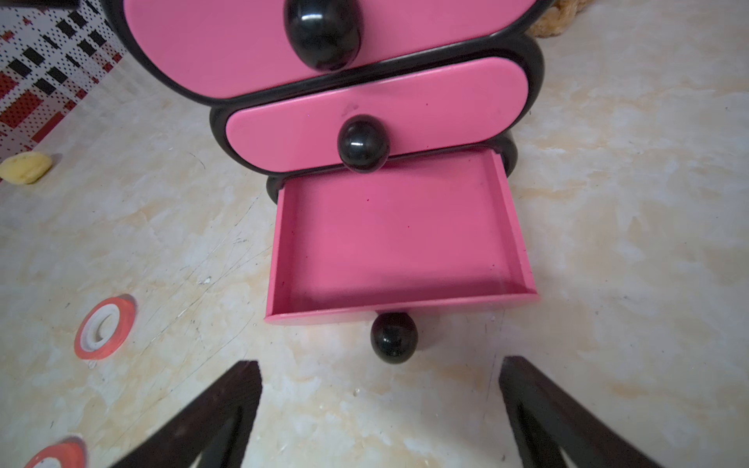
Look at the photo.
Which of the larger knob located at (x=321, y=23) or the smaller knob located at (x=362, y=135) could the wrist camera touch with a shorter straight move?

The larger knob

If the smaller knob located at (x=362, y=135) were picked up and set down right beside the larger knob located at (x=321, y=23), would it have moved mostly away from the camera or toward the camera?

Toward the camera

